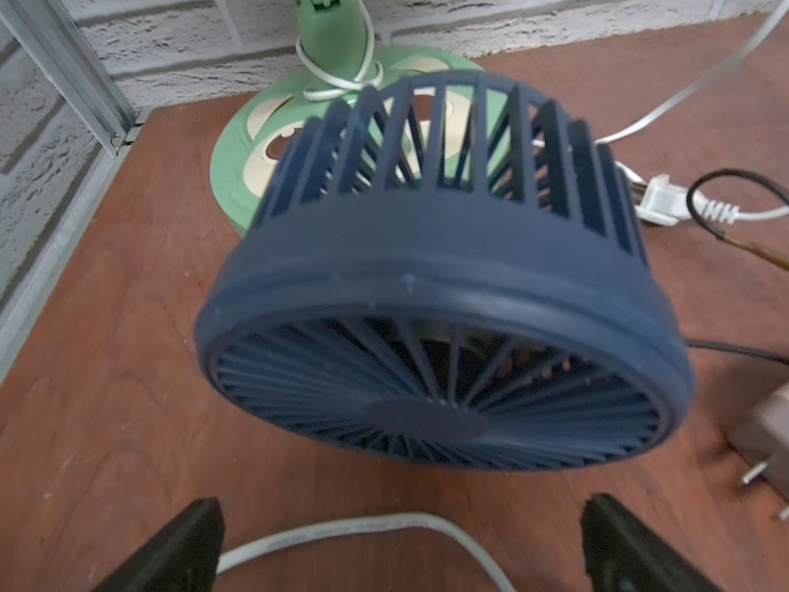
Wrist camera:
three-part gripper move to the blue fan: 0 millimetres left / 61 millimetres up / 9 millimetres back
